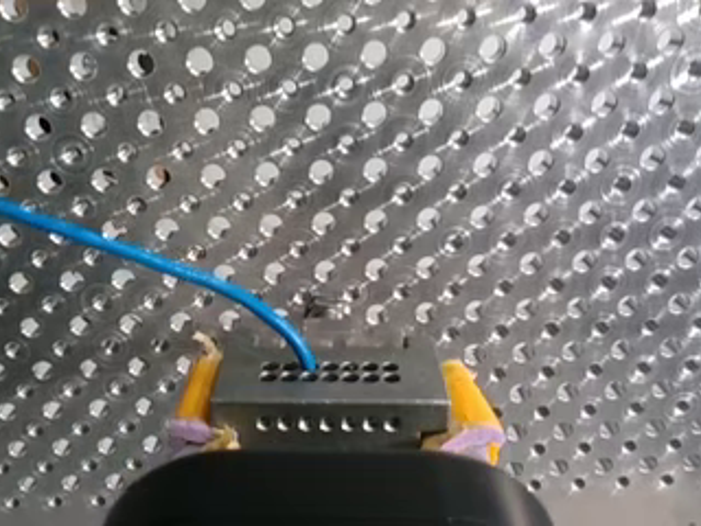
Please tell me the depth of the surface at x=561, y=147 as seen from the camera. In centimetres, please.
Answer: Its depth is about 24.4 centimetres.
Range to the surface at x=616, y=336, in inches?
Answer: Roughly 10.8 inches from the viewpoint.
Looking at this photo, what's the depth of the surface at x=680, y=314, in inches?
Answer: Roughly 10.7 inches from the viewpoint.
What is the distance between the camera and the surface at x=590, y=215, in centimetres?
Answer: It's roughly 25.6 centimetres from the lens.
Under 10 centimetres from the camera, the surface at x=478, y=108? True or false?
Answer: False.
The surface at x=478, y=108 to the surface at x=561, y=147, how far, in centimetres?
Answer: Around 3.4 centimetres, point to point.
